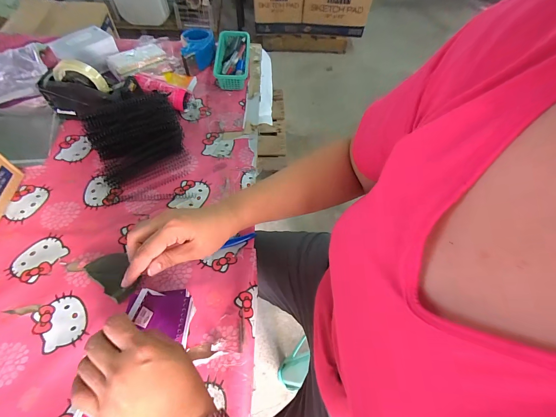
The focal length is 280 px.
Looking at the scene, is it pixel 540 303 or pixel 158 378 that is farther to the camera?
pixel 158 378

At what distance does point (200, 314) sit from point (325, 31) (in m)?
2.198

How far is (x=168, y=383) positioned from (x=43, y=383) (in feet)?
1.010

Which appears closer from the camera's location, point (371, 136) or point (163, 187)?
point (371, 136)

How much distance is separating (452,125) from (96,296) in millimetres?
536

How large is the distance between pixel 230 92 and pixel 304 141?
3.061 ft

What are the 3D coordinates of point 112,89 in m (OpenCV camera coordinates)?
(-0.372, -0.267, 0.618)

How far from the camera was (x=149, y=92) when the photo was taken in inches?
26.64

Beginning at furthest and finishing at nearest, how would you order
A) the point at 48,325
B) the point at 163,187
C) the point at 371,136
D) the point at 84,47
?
the point at 84,47 → the point at 163,187 → the point at 48,325 → the point at 371,136

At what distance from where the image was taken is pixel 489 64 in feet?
0.614

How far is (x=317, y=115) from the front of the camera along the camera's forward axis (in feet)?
5.823

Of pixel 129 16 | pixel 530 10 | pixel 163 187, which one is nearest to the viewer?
pixel 530 10

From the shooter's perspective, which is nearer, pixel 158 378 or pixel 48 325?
pixel 158 378

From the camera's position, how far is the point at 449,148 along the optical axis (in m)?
0.199

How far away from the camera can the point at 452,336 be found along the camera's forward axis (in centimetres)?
17.3

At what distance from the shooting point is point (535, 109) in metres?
0.164

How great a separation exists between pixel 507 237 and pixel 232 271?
404 mm

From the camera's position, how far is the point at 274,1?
70.91 inches

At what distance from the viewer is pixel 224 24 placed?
2.135 metres

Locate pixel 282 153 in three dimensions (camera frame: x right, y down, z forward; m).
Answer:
(0.022, -0.293, 1.471)

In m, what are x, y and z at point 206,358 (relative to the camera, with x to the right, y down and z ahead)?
(-0.107, 0.226, 0.415)

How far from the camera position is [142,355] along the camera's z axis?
23.7cm

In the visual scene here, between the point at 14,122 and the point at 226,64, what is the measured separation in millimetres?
521
